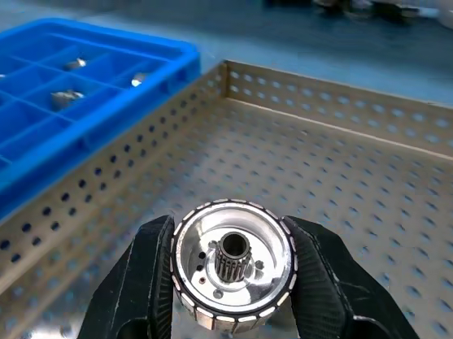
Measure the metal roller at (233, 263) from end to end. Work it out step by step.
Real size ~ 3.6 cm
Endpoints: (228, 331), (239, 200)
Apparent size = sqrt((239 - 228)**2 + (331 - 200)**2) = 131 px
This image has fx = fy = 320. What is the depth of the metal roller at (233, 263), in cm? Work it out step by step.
Depth = focal length * real size / apparent size = 320 * 3.6 / 131 = 8.8 cm
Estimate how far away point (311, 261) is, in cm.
7.6
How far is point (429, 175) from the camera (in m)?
0.237
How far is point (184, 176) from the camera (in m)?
0.255
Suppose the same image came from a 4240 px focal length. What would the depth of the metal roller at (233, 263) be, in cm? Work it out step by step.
Depth = focal length * real size / apparent size = 4240 * 3.6 / 131 = 116.5 cm
